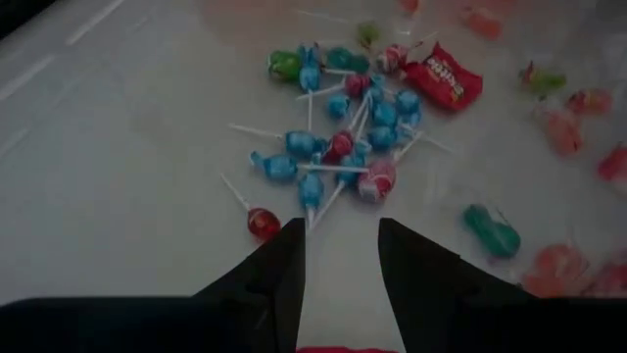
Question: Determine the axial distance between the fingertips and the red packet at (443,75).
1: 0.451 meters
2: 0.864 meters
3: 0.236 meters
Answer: 3

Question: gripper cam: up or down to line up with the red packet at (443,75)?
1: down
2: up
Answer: 2

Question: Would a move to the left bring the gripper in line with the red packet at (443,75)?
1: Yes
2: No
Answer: 2

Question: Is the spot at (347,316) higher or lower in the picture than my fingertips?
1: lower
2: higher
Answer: 1

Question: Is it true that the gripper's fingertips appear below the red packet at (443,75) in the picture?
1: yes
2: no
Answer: 1

